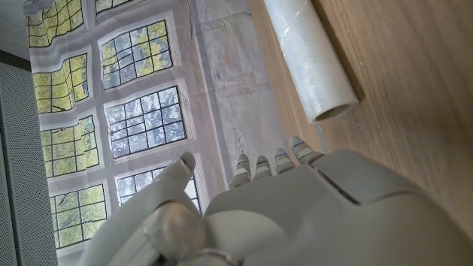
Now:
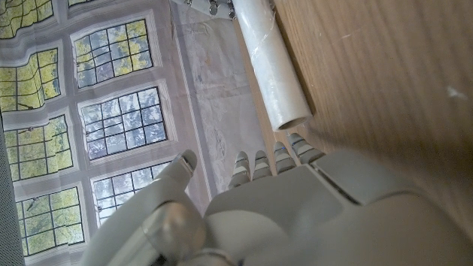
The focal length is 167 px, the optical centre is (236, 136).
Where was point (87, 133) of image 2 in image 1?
[112, 132]
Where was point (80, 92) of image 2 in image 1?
[105, 93]
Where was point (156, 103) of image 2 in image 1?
[176, 102]
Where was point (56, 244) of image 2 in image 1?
[84, 238]
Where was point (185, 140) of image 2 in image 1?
[203, 139]
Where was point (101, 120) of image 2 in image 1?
[125, 120]
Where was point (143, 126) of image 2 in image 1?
[163, 125]
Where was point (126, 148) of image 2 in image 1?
[148, 147]
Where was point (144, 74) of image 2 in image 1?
[164, 73]
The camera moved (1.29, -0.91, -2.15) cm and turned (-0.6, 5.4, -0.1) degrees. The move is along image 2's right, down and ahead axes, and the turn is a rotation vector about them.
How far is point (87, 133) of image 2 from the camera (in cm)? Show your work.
Match in image 1: (112, 132)
Lens distortion: small
Without the rotation = (112, 132) rotated by (0.6, -5.4, 0.1) degrees = (86, 130)
Shift in y = 130 − 133 = -3 px, too small to triangulate
Depth by eye ≈ 55.2 cm
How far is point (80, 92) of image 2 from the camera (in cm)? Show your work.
Match in image 1: (105, 93)
Lens distortion: small
Without the rotation = (105, 93) rotated by (0.6, -5.4, 0.1) degrees = (77, 87)
Shift in y = 87 − 92 = -5 px, too small to triangulate
Depth by eye ≈ 56.4 cm
